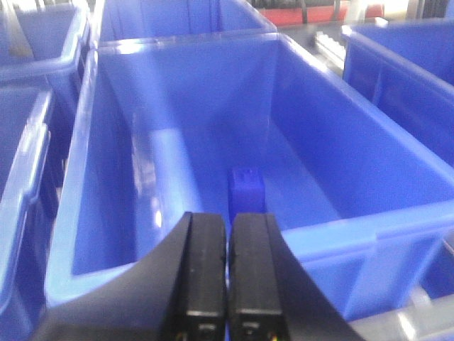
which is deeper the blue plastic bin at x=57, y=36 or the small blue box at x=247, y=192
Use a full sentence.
Comparing the small blue box at x=247, y=192 and the blue plastic bin at x=57, y=36, the more distant object is the blue plastic bin.
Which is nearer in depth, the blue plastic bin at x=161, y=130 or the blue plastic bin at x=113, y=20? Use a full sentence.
Weighing the blue plastic bin at x=161, y=130 against the blue plastic bin at x=113, y=20 for camera distance, the nearer is the blue plastic bin at x=161, y=130.
